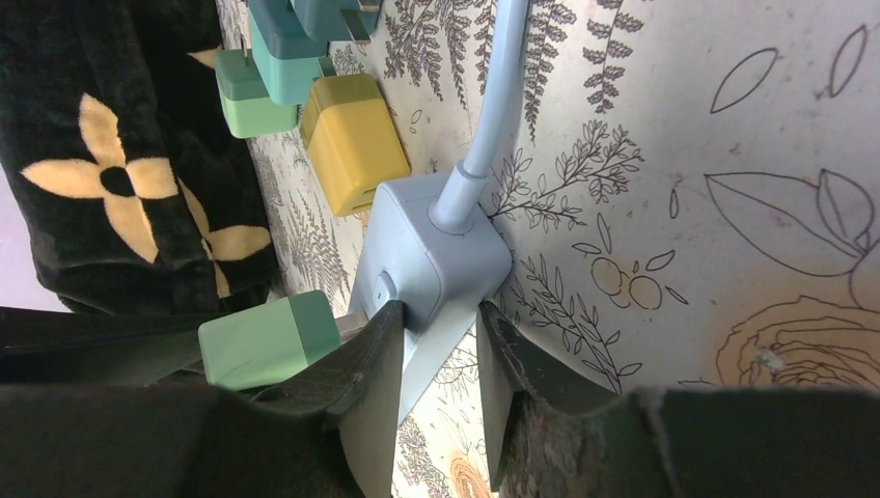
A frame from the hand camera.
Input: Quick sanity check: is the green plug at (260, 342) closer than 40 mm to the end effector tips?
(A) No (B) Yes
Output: A
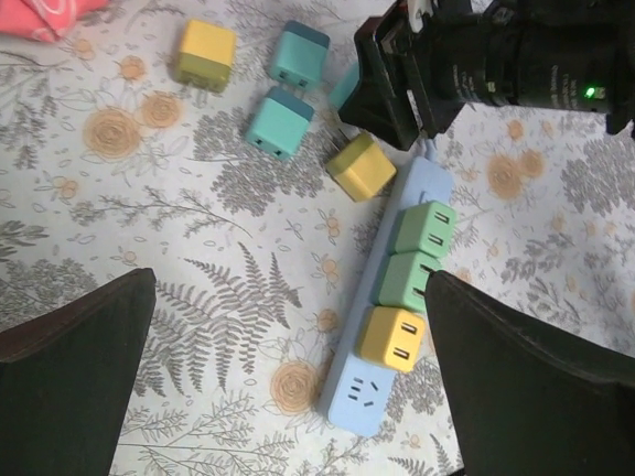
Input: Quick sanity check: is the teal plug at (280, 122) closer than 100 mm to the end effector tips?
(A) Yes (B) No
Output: B
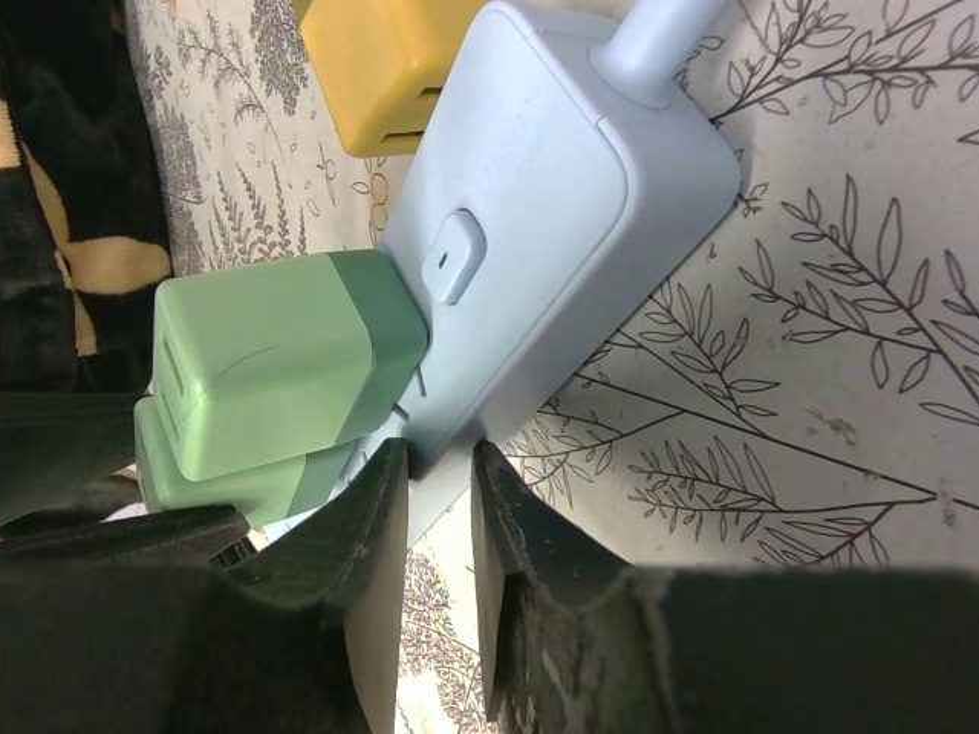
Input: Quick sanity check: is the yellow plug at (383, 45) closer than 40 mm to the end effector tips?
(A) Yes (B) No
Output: B
